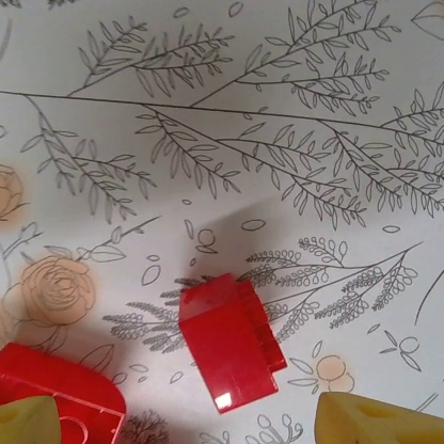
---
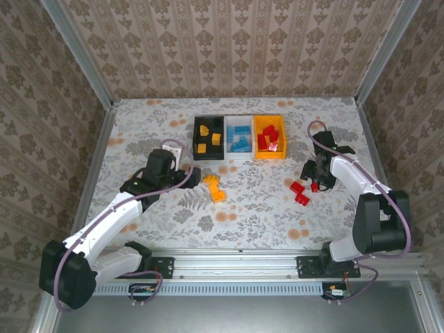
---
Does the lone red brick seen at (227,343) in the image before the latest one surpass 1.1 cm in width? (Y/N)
Y.
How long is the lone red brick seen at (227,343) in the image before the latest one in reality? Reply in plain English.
around 4.1 cm
